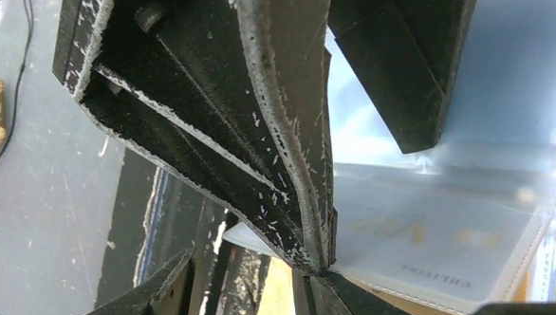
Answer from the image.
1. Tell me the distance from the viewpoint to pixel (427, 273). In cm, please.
11
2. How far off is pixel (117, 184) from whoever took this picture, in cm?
30
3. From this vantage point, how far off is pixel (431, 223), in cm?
13
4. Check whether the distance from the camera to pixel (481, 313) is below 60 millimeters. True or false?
True
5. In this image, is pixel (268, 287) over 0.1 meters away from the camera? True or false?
True
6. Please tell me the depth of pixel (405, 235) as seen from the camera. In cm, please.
13
